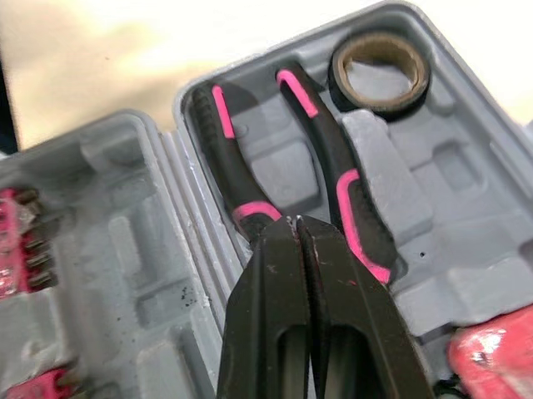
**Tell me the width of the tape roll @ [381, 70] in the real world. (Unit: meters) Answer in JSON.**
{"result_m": 0.042}

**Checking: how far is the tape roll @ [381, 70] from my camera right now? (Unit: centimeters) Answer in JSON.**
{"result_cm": 14.4}

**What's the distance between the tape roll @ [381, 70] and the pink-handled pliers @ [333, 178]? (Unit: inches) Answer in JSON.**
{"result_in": 2.4}

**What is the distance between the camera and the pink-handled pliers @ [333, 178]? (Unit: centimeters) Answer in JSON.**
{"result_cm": 12.4}

